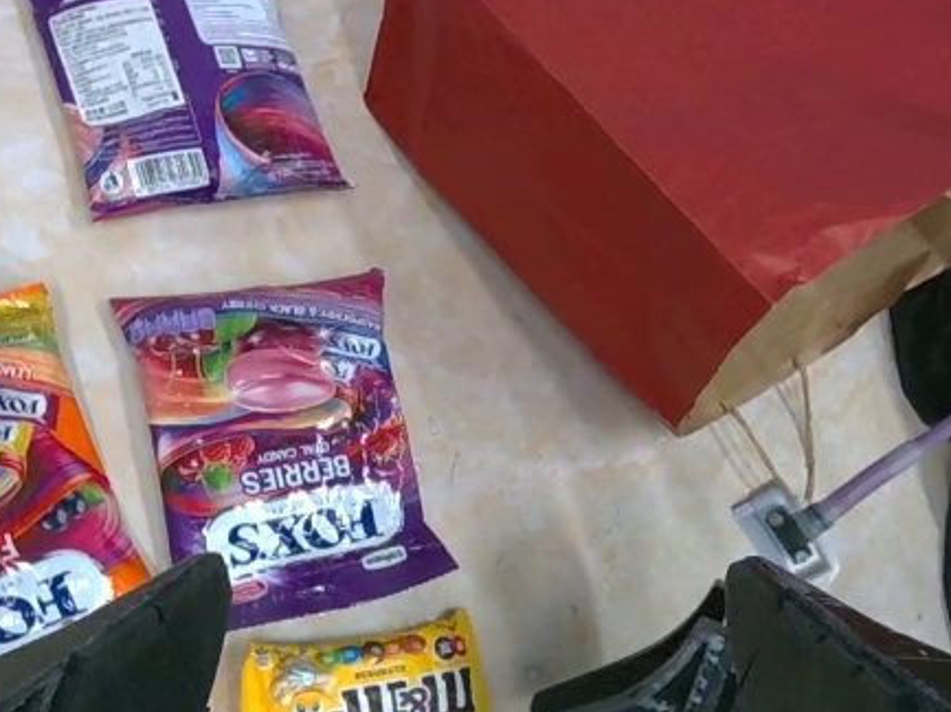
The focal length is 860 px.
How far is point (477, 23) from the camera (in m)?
0.392
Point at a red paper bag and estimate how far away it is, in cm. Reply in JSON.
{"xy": [708, 139], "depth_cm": 37.6}
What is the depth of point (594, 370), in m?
0.529
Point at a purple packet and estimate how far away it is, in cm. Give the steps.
Location: (185, 99)
Endpoints: (63, 99), (281, 31)
Apparent size = √((281 - 63)² + (99 - 31)²) = 228 px
Physical size ≈ 11.7 cm
Distance = focal length × physical size / apparent size = 860 × 11.7 / 228 = 44.1 cm
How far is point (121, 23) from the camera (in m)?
0.415
